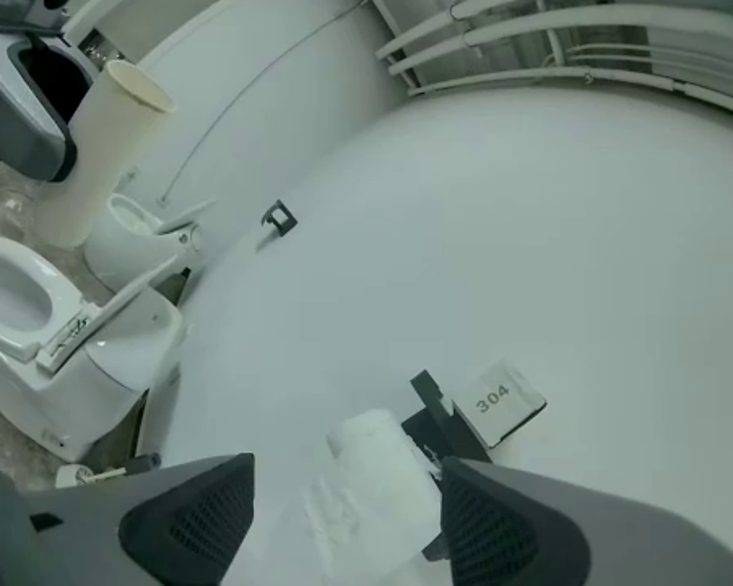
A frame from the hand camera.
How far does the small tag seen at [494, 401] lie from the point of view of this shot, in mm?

about 170 mm

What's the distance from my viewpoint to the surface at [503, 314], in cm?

about 34.0 cm

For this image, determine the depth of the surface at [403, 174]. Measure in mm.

about 862 mm

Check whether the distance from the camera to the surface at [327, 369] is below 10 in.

no

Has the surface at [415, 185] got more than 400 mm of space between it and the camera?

yes

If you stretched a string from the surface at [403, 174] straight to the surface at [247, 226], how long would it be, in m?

about 1.342 m

